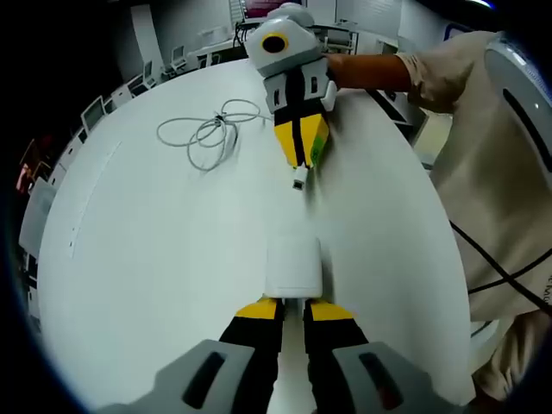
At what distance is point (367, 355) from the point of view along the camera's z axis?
1.84 inches

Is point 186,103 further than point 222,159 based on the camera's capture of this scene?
Yes

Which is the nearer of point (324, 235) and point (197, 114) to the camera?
point (324, 235)

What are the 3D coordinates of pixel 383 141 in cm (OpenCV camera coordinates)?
(13.0, -10.0, 21.4)

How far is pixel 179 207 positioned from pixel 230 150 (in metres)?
0.09

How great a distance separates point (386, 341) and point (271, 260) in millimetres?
118

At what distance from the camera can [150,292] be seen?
126 millimetres

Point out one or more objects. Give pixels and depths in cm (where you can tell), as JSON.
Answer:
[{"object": "white charger adapter", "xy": [293, 267], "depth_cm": 10.1}, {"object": "white table", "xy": [155, 251], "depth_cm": 14.8}, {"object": "coil", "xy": [211, 129]}]

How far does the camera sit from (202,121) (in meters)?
0.26

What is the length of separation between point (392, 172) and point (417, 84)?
0.772ft

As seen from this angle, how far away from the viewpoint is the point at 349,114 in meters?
0.25

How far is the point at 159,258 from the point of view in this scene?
144 millimetres

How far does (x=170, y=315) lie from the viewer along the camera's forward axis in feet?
0.39

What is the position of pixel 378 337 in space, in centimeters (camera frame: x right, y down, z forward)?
(7.1, 10.0, 10.8)

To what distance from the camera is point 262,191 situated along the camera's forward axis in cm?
17.7

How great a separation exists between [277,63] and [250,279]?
22.1cm

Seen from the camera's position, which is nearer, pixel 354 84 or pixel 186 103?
pixel 354 84

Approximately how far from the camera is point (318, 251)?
0.11 m
